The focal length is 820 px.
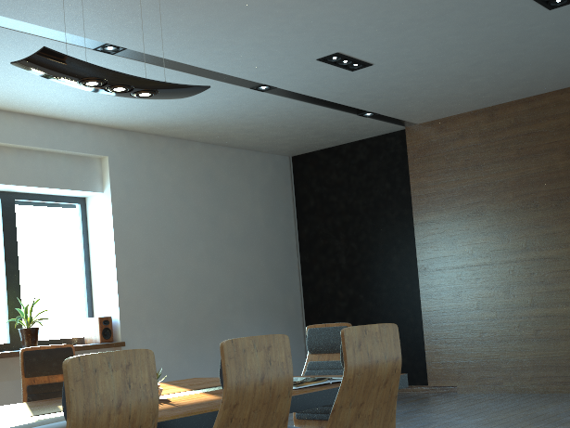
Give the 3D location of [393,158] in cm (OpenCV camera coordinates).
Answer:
(154, -78, 1195)

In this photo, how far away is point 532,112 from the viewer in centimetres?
1063

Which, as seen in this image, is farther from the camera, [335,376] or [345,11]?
[345,11]

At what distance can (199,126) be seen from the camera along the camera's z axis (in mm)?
10612

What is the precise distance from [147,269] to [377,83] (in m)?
3.66

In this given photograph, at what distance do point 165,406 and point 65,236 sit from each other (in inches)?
256

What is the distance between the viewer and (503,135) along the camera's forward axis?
35.6 feet

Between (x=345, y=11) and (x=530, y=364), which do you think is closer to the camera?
(x=345, y=11)

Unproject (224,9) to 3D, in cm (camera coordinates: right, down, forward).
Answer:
(-49, -165, 681)

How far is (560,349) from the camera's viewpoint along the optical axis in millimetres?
10223

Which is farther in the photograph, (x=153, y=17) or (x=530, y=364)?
(x=530, y=364)

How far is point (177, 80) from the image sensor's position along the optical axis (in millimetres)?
8561

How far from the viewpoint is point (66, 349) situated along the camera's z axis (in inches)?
224

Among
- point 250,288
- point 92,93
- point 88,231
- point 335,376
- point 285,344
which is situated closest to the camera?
point 285,344

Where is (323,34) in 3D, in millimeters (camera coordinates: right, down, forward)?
(338, -1614, 7633)

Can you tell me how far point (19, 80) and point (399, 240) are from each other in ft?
19.4

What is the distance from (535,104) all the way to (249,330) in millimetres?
4861

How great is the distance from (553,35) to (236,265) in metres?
5.35

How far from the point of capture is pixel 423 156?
11.5 metres

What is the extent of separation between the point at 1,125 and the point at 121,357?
7.16 m

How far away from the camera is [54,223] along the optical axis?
998cm

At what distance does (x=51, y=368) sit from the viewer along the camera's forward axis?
557 cm

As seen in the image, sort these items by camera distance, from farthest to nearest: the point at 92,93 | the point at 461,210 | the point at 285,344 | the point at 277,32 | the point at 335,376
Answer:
the point at 461,210 → the point at 92,93 → the point at 277,32 → the point at 335,376 → the point at 285,344
